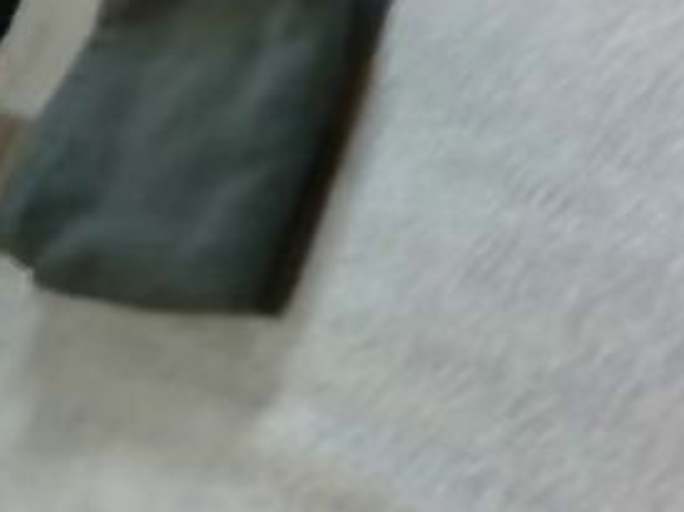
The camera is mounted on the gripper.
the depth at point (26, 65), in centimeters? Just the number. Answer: 70.5
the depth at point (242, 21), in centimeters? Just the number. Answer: 56.7
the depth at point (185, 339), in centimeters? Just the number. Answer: 56.9
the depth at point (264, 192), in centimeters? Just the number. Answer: 54.0
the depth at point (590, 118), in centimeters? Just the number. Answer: 48.0
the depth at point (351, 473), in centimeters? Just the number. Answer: 49.5
